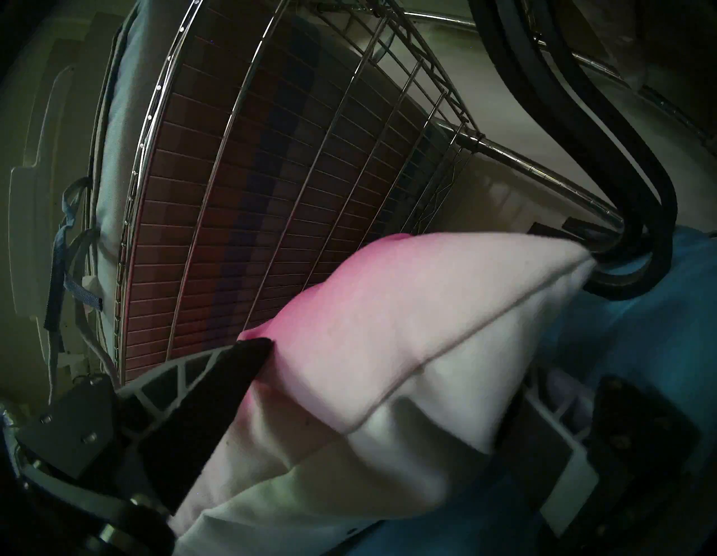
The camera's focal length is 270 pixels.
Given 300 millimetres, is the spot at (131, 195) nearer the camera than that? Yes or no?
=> Yes
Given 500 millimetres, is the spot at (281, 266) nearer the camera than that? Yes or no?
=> Yes
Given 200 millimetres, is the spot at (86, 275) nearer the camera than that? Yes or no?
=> No
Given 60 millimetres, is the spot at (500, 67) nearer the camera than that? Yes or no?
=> No
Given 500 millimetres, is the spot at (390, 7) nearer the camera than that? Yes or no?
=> Yes
